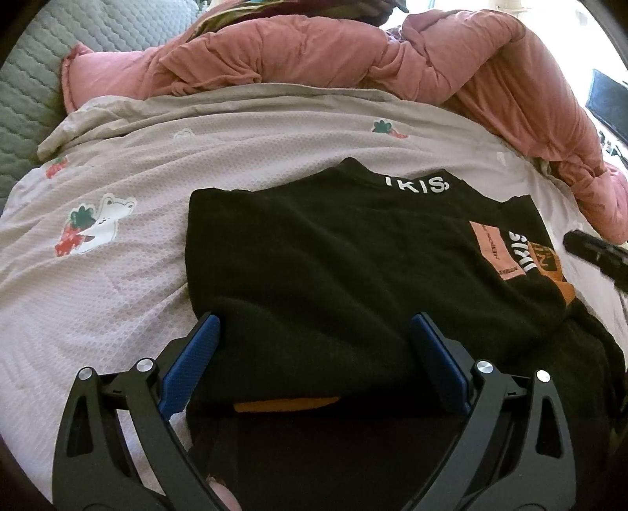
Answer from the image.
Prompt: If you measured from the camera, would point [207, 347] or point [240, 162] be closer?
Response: Point [207, 347] is in front.

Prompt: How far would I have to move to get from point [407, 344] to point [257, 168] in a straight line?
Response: I'd say 20.5 centimetres.

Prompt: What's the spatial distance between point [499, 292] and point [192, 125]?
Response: It comes to 42.0 centimetres.

